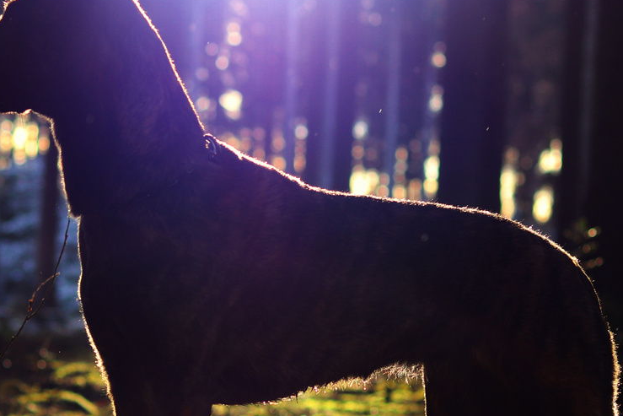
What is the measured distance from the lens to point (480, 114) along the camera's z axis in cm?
1207

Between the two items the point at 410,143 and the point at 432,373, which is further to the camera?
the point at 410,143

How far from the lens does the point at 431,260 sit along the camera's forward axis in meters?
4.02

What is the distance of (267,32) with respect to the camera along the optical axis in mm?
45163

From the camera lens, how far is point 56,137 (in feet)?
12.9

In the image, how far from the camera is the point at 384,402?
14.4m

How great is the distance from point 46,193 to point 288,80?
27247mm

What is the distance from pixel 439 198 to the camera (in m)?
12.4

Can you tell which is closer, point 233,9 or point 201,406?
point 201,406

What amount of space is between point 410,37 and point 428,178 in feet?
36.6

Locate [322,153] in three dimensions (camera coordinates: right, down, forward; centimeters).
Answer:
(52, -279, 4714)

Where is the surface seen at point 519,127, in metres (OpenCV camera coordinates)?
(9.90, -3.83, 44.69)

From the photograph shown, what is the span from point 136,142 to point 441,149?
29.5 ft

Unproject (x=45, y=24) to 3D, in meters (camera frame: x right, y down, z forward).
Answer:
(-1.17, -0.81, 3.88)

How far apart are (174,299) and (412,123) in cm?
4131

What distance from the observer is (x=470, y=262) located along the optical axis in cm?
406

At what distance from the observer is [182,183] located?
381cm

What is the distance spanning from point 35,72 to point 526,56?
3678 centimetres

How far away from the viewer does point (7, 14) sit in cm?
391

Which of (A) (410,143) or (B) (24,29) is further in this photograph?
(A) (410,143)

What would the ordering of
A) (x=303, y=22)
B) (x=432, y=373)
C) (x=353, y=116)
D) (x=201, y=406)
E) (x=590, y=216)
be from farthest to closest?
1. (x=303, y=22)
2. (x=353, y=116)
3. (x=590, y=216)
4. (x=432, y=373)
5. (x=201, y=406)

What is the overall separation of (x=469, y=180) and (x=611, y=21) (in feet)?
9.36

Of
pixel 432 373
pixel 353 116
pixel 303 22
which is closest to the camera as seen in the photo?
pixel 432 373
